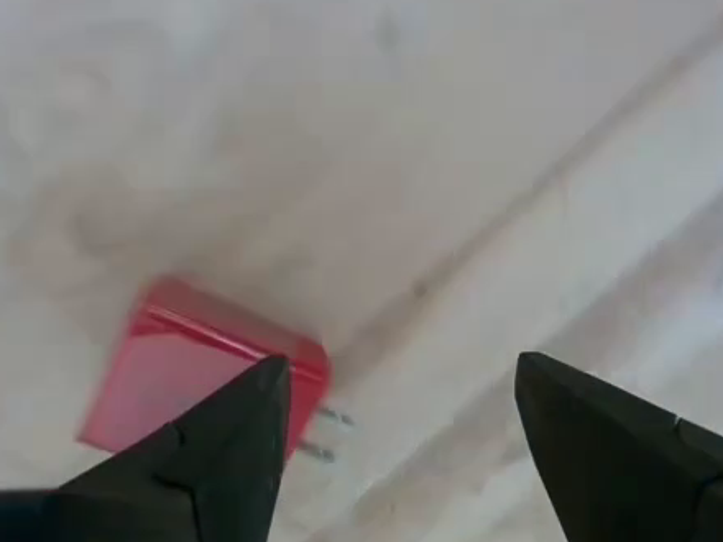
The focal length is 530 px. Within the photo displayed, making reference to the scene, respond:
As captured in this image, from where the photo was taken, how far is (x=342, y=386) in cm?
17.5

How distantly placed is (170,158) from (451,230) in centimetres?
8.5

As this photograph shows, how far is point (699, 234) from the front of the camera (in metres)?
0.177

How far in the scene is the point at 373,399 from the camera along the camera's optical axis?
0.585 ft

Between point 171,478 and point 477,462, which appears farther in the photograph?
point 477,462

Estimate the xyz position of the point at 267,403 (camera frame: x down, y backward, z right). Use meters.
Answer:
(0.021, -0.085, -0.015)

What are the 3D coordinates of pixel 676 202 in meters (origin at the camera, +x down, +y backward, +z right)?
(-0.022, -0.173, 0.102)

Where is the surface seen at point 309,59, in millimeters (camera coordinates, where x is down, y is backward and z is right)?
(-58, -147, -14)

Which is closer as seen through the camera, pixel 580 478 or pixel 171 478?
pixel 171 478

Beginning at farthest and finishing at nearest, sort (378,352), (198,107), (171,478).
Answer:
(378,352), (198,107), (171,478)

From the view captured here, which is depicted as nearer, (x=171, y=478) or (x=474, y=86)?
(x=171, y=478)

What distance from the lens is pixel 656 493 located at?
0.065 m

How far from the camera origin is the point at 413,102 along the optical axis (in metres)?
0.153

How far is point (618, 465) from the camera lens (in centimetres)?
7.2

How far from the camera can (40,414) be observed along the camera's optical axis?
0.539 ft

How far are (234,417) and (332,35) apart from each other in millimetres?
111

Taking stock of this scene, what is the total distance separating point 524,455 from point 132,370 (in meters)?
0.138

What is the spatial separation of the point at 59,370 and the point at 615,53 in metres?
0.192

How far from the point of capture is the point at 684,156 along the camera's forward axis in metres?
0.169

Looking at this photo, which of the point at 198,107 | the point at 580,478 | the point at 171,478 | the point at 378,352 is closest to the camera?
the point at 171,478

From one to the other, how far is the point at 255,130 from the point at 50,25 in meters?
0.058

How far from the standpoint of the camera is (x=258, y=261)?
16.0 centimetres

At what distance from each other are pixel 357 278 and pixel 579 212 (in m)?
0.073
